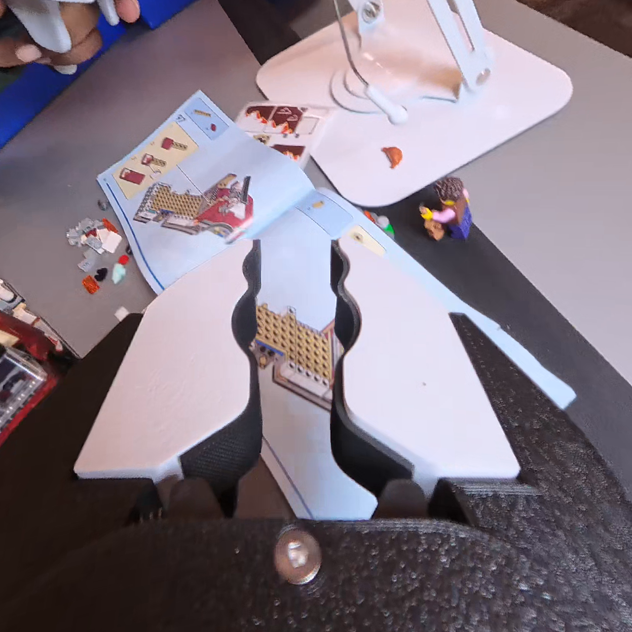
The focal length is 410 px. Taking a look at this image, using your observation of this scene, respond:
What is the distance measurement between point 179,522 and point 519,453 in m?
0.052

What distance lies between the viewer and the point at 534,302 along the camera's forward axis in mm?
210

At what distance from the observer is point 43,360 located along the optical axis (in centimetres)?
23.6

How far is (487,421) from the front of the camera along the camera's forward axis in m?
0.074

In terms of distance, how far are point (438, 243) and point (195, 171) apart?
0.206 meters

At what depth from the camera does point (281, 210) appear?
0.270 metres

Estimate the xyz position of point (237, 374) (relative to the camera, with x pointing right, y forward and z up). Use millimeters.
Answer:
(-15, 80, -11)

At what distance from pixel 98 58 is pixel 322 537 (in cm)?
63.3

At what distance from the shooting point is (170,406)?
74 mm

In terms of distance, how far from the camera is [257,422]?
7.8cm

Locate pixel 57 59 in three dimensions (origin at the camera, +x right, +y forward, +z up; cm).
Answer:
(-17.6, 25.1, 17.5)

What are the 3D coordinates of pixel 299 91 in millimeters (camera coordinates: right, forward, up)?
(-14, 331, 195)

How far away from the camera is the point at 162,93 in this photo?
401 mm

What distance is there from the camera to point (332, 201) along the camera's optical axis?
0.246 meters

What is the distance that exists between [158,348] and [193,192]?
252 millimetres

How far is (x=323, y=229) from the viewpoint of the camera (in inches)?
9.40
